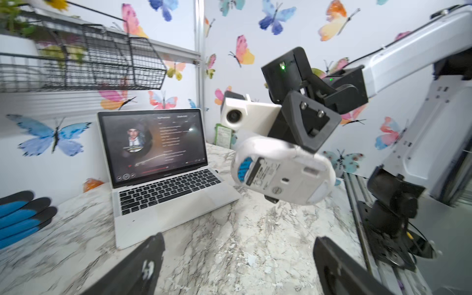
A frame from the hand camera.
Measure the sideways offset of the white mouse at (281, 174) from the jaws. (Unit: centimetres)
right 4.0
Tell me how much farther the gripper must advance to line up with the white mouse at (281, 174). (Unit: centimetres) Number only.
6.7
